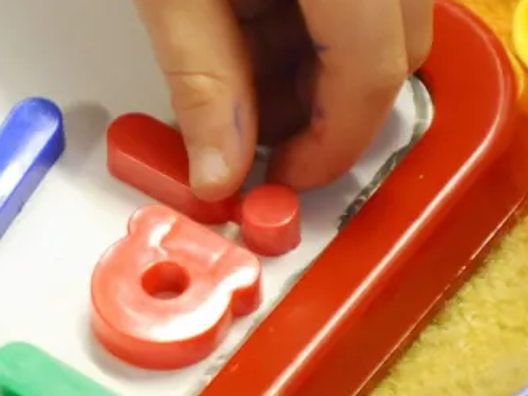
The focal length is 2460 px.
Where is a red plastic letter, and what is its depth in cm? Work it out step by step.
Location: (170, 186)
Endpoints: (109, 135), (298, 241)
Apparent size = sqrt((298 - 109)^2 + (241 - 135)^2) = 217 px
Physical size ≈ 4.1 cm
Distance from the camera = focal length * physical size / apparent size = 2460 * 4.1 / 217 = 46.5 cm
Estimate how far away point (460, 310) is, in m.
0.455
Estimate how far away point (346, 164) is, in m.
0.453
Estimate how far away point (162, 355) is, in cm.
44.1
